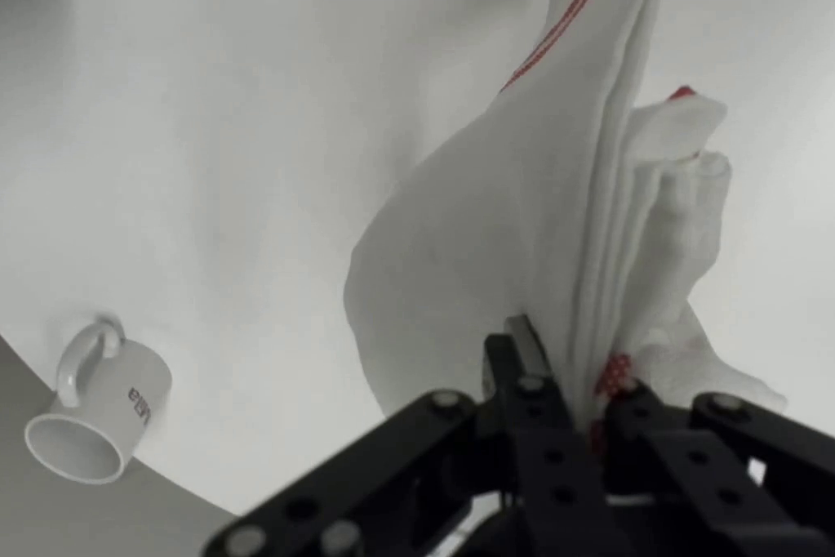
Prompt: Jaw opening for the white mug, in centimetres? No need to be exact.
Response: 8

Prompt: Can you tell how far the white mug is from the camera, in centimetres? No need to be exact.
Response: 52

